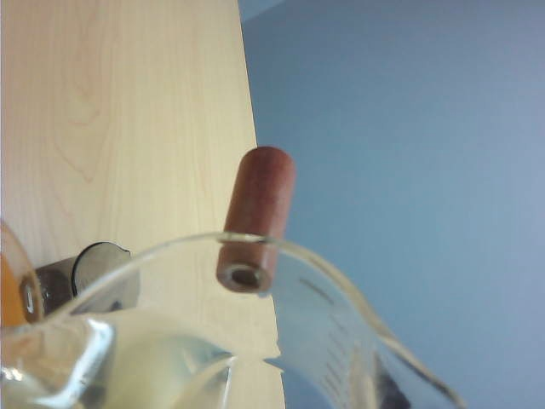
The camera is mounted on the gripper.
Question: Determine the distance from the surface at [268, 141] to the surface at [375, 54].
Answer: Roughly 66.2 centimetres

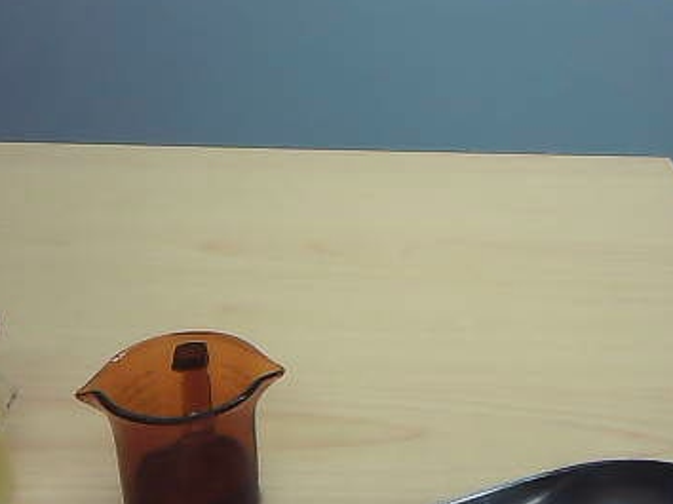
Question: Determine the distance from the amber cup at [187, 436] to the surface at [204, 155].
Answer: Roughly 44.5 centimetres

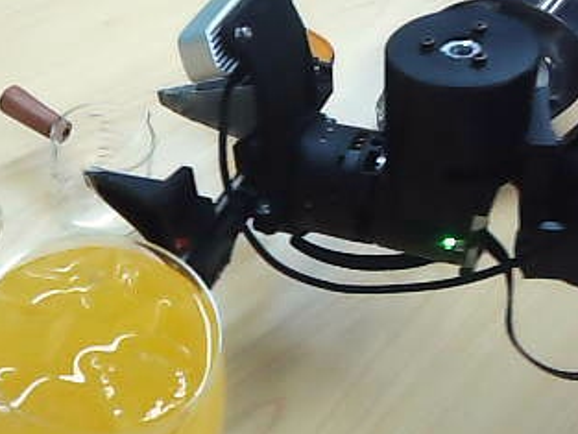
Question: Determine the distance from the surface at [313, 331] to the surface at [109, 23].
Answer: Roughly 31.0 centimetres

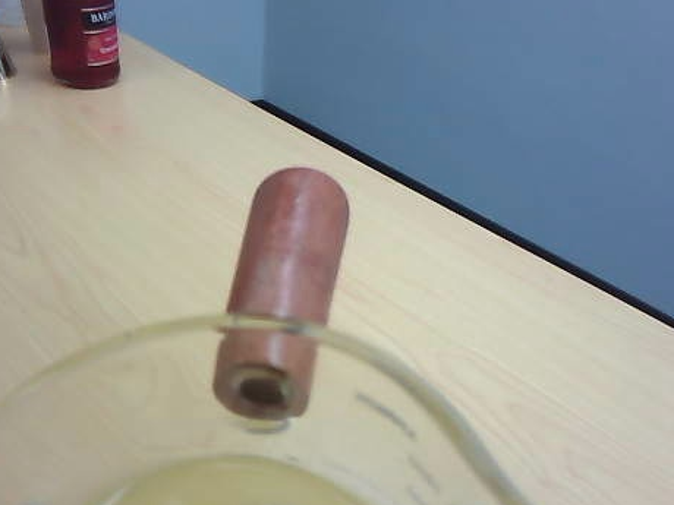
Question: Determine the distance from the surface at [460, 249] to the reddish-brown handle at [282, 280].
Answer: Roughly 56.6 centimetres

